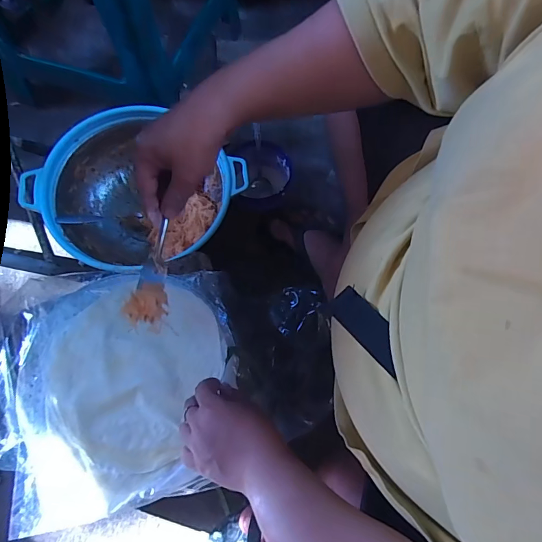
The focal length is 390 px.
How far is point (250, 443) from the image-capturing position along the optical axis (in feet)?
1.08

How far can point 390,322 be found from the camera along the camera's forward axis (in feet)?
0.84

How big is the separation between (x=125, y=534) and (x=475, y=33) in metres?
0.65

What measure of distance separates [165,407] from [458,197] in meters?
0.37

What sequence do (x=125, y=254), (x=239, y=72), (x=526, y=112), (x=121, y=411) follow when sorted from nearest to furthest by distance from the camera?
(x=526, y=112) → (x=239, y=72) → (x=121, y=411) → (x=125, y=254)

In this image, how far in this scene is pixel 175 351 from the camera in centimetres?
44.5

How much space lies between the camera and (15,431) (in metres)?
0.43

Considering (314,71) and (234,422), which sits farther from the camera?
(234,422)

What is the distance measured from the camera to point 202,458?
34.7 centimetres

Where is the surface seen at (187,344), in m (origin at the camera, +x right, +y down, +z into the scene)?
(-0.096, 0.085, 0.447)

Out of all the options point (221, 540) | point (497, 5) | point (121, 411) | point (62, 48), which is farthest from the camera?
point (62, 48)

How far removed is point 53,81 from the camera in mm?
670

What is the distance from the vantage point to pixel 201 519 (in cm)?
52.2

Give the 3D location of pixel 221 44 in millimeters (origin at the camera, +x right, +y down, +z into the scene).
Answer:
(-100, -464, 796)

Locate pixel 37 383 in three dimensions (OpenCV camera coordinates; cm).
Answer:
(-26.6, 12.8, 44.2)

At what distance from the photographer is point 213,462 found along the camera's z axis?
340 mm

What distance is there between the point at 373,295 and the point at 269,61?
18.8 centimetres

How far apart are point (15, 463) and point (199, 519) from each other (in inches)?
9.62

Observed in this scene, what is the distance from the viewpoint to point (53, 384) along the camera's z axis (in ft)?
1.43

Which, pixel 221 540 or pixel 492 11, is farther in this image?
pixel 221 540

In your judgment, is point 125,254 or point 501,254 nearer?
point 501,254

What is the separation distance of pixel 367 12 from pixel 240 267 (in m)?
0.41

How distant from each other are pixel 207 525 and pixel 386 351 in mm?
420
